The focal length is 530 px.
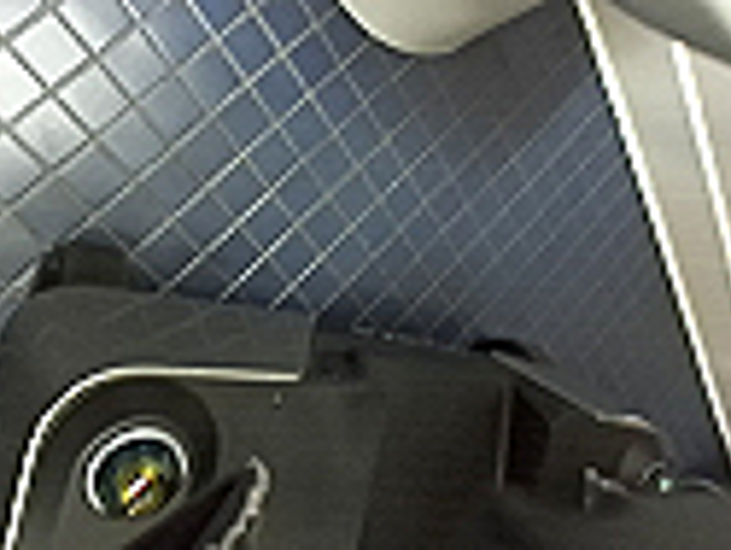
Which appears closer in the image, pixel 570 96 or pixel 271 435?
pixel 271 435

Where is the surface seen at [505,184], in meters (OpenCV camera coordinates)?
(0.199, -0.129, 0.771)

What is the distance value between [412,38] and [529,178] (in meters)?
0.31

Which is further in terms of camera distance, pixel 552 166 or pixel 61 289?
pixel 552 166

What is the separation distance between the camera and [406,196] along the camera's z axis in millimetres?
680

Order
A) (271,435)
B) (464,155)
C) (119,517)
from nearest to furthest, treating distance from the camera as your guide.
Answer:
(119,517), (271,435), (464,155)

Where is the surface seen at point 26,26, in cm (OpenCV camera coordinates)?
(-28.9, -21.3, 42.7)

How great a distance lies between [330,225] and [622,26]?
48.8cm

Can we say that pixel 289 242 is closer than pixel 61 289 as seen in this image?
No

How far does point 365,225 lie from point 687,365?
909 mm

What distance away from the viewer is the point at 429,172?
69.3 cm

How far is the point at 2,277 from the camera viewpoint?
1.509ft

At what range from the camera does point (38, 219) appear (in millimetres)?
464

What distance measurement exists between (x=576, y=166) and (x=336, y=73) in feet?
1.44

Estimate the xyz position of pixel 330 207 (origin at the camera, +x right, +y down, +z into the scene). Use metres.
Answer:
(-0.042, -0.080, 0.625)

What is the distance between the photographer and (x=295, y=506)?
0.35 meters

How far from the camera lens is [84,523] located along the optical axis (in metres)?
0.27

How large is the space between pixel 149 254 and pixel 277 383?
0.874 ft

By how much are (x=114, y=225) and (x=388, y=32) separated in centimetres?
35.5

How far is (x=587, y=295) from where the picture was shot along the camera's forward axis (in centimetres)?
93.6

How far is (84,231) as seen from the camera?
0.49 meters

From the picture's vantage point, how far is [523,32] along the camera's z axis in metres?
0.72

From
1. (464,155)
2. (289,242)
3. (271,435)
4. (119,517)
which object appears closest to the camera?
(119,517)
